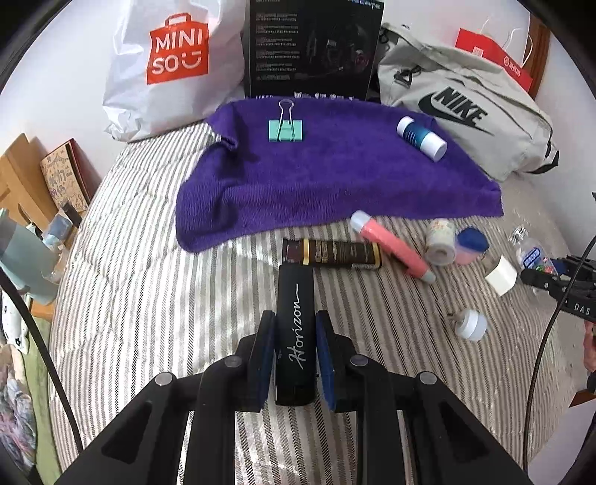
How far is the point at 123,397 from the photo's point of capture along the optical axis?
0.11m

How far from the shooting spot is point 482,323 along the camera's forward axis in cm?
12.6

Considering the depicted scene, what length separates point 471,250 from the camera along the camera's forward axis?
15.8 centimetres

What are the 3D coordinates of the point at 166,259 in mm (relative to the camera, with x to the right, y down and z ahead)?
(-107, 0, 170)

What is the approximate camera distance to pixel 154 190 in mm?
215

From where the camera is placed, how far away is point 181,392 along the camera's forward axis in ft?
0.20

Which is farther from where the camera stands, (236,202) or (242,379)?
(236,202)

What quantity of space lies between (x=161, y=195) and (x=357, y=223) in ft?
0.66

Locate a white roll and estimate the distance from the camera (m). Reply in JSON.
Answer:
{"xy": [441, 241], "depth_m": 0.160}

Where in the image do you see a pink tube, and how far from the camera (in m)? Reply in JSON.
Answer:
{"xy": [391, 244], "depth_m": 0.174}

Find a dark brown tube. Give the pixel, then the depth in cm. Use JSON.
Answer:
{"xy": [332, 254], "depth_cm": 16.8}

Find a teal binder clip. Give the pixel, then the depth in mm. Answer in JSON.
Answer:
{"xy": [286, 129], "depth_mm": 248}

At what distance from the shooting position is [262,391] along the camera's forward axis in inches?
2.71

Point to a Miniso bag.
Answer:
(168, 63)

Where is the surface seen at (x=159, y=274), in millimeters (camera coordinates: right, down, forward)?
(-110, 13, 163)

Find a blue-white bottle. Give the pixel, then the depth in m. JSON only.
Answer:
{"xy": [421, 138], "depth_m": 0.253}

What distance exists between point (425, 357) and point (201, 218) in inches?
7.55

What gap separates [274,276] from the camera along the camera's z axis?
167 millimetres

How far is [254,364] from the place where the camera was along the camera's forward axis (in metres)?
0.08

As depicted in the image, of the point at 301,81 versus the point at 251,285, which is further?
the point at 301,81

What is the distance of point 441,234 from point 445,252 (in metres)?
0.01

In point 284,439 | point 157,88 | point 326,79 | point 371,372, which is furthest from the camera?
point 326,79

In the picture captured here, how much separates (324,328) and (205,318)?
9.1cm
